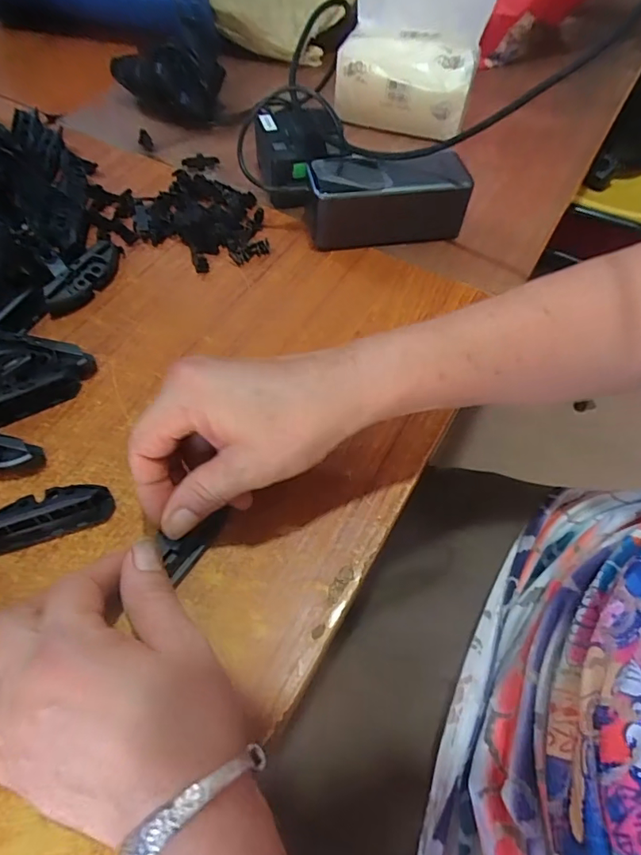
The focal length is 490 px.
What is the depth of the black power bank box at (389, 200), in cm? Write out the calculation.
Endpoints: (306, 207), (470, 198)
True span ≈ 13.8 cm
Span in the image = √((470 − 306)² + (207 − 198)²) = 164 px
Distance from the camera = focal length × true span ÷ span in the image = 490 × 13.8 ÷ 164 = 41.2 cm
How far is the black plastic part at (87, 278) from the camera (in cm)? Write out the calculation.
Endpoints: (47, 313), (120, 248)
True span ≈ 7.5 cm
Span in the image = √((120 − 47)² + (313 − 248)²) = 98 px
Distance from the camera = focal length × true span ÷ span in the image = 490 × 7.5 ÷ 98 = 37.5 cm
